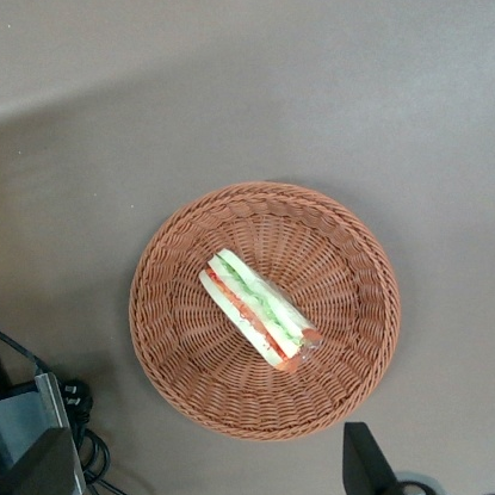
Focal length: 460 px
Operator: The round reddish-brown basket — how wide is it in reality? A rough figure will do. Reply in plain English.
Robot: Approximately 291 millimeters.
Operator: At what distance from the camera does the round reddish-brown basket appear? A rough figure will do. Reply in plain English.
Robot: Depth: 515 millimeters.
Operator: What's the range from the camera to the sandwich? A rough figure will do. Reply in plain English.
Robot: Depth: 452 millimeters.
